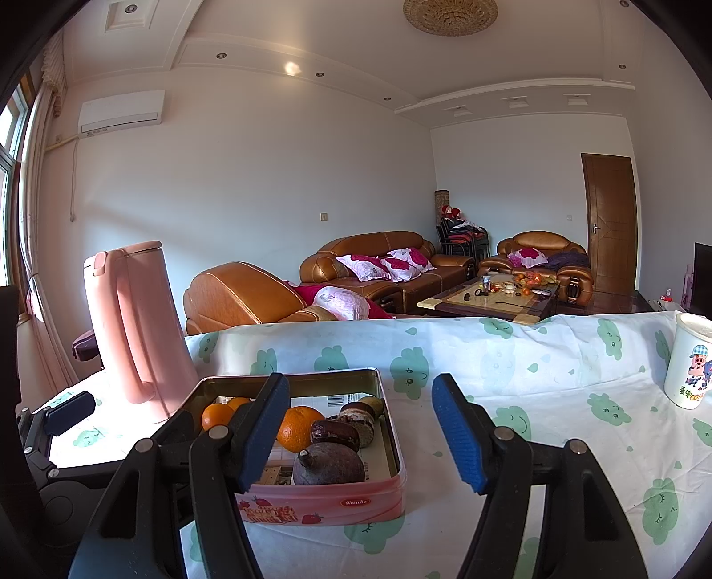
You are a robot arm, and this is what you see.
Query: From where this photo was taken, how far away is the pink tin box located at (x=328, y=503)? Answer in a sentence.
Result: The range from the camera to the pink tin box located at (x=328, y=503) is 0.14 meters.
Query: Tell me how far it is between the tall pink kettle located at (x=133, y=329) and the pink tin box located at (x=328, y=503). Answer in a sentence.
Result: Between the tall pink kettle located at (x=133, y=329) and the pink tin box located at (x=328, y=503), the distance is 0.27 meters.
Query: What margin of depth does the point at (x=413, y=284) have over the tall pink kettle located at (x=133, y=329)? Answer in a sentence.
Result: The depth gap between the tall pink kettle located at (x=133, y=329) and the farther point at (x=413, y=284) is 2.34 meters.
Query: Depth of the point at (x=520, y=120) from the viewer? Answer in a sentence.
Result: The distance between the lens and the point at (x=520, y=120) is 3.06 meters.
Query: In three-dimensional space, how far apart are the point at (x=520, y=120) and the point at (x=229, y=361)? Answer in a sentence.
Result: Taking depth into account, the point at (x=520, y=120) and the point at (x=229, y=361) are 4.96 meters apart.
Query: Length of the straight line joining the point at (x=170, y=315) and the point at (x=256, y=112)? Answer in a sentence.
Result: The actual distance between the point at (x=170, y=315) and the point at (x=256, y=112) is close to 2.82 meters.
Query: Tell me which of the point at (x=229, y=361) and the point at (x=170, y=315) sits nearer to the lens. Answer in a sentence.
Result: The nearer to the camera, of the point at (x=229, y=361) and the point at (x=170, y=315), is the point at (x=170, y=315).
